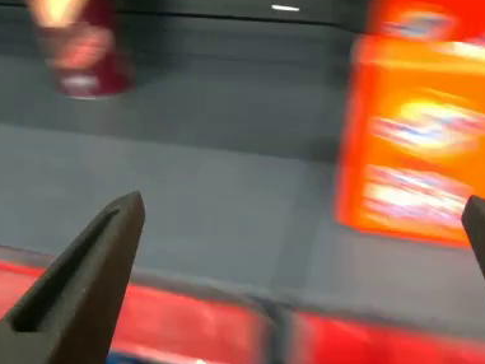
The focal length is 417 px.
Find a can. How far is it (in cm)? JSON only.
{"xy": [81, 48], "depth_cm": 34.9}
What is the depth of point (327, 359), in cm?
20.3
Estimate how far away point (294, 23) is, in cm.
38.2
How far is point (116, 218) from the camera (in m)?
0.11
